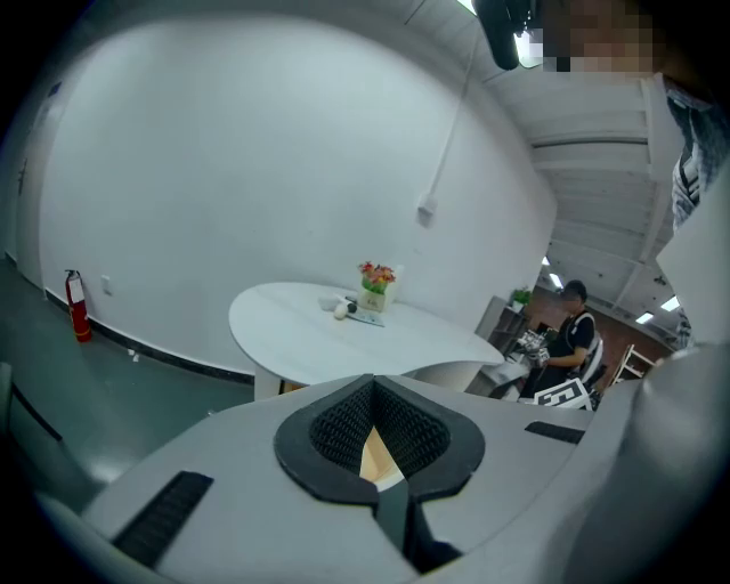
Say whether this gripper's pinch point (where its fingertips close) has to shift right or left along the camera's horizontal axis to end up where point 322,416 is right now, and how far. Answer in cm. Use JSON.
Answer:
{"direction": "left", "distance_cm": 2.8}

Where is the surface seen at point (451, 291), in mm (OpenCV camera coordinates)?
(562, 0, 1105)

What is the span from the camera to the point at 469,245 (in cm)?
103.5

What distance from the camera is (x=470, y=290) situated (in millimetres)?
1169

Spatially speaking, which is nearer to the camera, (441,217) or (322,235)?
(322,235)

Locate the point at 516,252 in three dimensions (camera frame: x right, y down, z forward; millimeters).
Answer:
(1315, -347, 1241)

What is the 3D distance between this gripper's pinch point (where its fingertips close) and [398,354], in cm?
37.5

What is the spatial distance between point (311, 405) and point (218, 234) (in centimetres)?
87.4

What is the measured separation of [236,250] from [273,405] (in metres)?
0.822

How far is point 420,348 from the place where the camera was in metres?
0.537

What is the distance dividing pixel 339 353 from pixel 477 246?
3.817 ft

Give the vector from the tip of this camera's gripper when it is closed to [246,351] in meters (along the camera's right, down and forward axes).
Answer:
(-0.226, 0.056, 0.154)

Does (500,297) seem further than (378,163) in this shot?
Yes

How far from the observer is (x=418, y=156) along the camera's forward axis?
74.7cm

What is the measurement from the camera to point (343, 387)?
0.299 ft

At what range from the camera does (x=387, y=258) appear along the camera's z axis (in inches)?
34.91

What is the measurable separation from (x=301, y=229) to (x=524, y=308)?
1.995 metres

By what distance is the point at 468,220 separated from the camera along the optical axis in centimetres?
97.0

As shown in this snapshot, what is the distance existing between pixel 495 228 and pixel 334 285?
1.217 meters

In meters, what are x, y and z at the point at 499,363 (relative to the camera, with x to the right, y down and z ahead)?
(0.589, 0.325, 0.636)

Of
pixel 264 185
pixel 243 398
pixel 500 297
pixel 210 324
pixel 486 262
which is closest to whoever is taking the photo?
pixel 264 185

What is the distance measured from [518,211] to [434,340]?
1.414m

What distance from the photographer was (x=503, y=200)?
40.02 inches

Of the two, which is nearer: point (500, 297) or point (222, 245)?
point (222, 245)

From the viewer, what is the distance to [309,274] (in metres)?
0.787

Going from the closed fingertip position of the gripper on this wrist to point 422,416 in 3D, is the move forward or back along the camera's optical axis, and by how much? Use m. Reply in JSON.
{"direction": "back", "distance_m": 0.045}

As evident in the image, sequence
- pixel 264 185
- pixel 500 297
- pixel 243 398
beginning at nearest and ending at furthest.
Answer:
1. pixel 264 185
2. pixel 243 398
3. pixel 500 297
